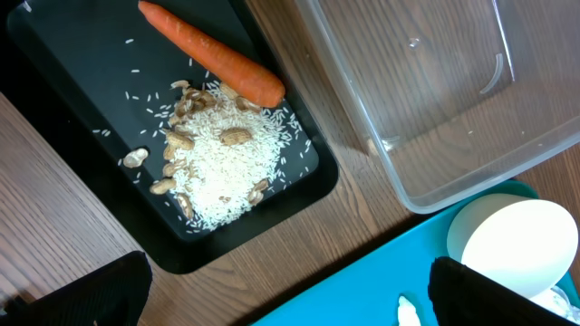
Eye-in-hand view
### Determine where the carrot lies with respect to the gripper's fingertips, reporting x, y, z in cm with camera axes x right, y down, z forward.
(-2.7, -9.8, 14.3)

